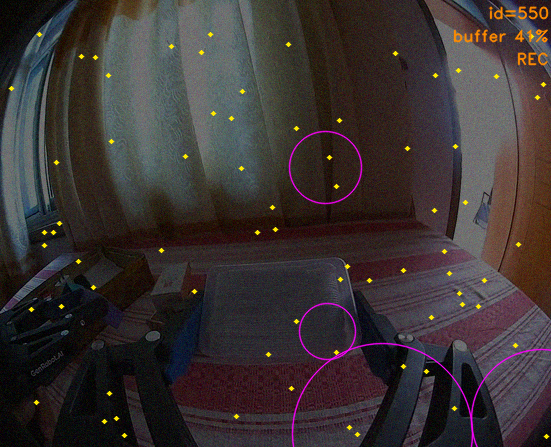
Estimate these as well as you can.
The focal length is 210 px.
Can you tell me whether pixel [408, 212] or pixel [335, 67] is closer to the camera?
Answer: Pixel [335, 67]
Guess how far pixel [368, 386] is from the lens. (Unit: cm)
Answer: 13.7 cm
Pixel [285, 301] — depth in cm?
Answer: 10.3 cm
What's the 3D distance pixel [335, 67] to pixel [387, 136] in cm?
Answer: 19.9 cm
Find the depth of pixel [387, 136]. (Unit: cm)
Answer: 40.8 cm
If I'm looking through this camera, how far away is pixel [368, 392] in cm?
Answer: 13.1 cm
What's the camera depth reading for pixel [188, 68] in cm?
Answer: 32.7 cm
